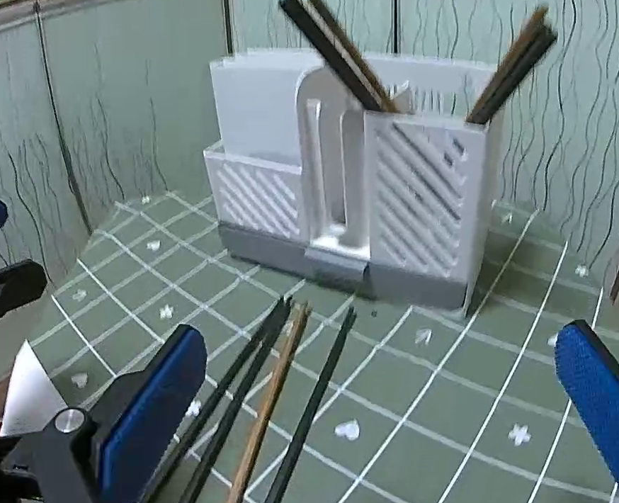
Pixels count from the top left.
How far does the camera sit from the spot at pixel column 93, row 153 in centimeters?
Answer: 79.1 cm
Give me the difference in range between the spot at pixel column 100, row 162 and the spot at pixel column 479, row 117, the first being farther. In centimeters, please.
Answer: 57.9 cm
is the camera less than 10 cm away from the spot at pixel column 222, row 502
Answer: no
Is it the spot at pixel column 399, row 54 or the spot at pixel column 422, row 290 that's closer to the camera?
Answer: the spot at pixel column 422, row 290
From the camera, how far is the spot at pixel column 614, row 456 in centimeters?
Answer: 6.9 cm
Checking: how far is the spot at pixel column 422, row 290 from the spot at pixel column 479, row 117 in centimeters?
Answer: 14.7 cm
